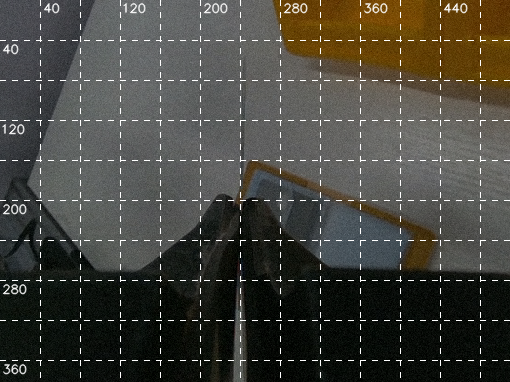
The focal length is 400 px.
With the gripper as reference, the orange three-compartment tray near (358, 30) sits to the right.
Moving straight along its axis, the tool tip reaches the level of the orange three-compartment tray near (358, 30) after 0.139 meters.
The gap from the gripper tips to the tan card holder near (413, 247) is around 0.147 meters.
